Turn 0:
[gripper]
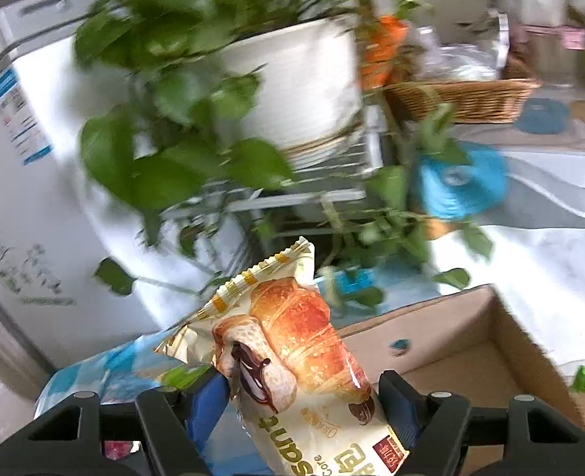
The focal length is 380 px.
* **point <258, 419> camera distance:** 0.112 m
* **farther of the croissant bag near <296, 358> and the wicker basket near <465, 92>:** The wicker basket
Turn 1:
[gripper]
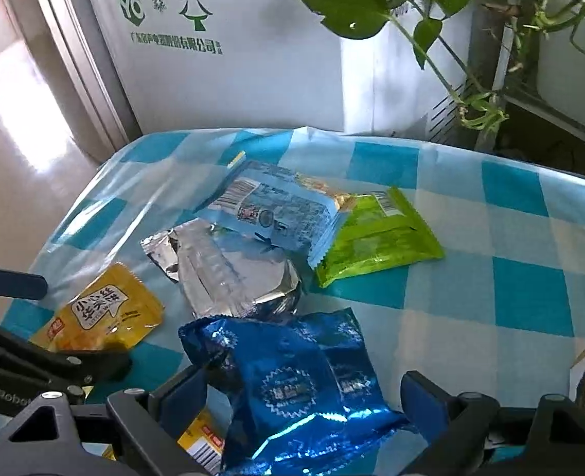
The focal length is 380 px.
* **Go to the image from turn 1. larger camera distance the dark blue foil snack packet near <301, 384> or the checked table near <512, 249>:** The checked table
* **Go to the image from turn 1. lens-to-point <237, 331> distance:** 0.122 m
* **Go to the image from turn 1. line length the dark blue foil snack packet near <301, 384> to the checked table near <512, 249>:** 0.192 m
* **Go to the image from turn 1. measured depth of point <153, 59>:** 0.474 m
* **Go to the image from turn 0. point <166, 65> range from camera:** 0.289 m
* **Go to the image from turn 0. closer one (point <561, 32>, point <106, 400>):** Point <106, 400>
